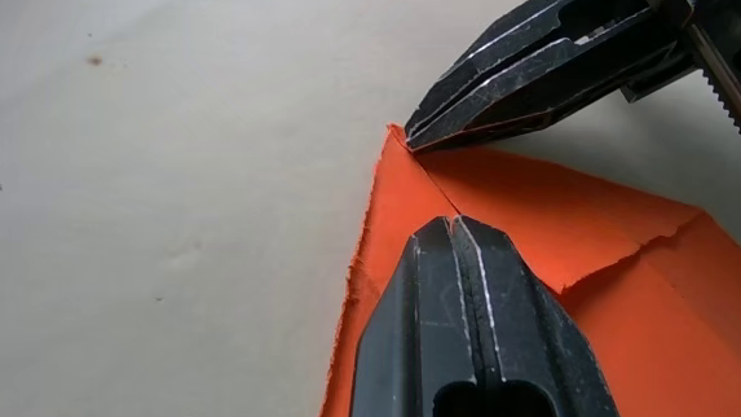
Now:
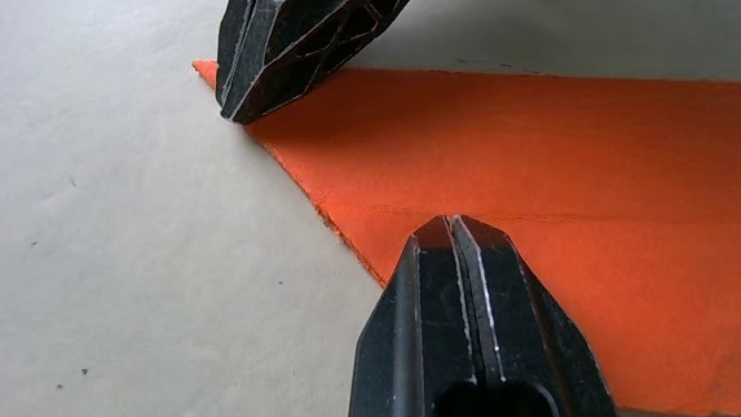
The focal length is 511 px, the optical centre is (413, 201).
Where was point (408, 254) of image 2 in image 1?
on the gripper
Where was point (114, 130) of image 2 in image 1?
[238, 209]
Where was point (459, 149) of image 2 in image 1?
hidden
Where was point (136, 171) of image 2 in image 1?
[255, 252]
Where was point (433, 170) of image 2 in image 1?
hidden
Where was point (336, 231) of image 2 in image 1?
hidden
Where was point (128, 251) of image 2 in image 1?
[243, 326]
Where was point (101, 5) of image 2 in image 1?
[234, 89]
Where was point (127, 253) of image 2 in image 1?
[241, 327]
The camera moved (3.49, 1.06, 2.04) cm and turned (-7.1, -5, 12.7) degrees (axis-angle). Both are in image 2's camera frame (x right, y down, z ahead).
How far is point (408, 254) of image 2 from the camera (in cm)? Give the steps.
In image 1: it moves with the camera, so can't triangulate
Depth by eye ≈ 7.9 cm
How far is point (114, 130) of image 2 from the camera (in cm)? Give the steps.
In image 1: (238, 209)
Lens distortion: small
With the camera's turn undone = (238, 209) rotated by (7.1, 5, -12.7) degrees = (285, 179)
Disparity in x = 285 − 114 = 171 px
Pixels from centre = 285 − 413 = -128 px
Depth = (focal length × move right − pixels from centre × move ahead) / disparity = (511 × 3.49 − (-128) × 2.04) / 171 = (1783.39 − (-261.12)) / 171 = 2044.51 / 171 = 12.0 cm
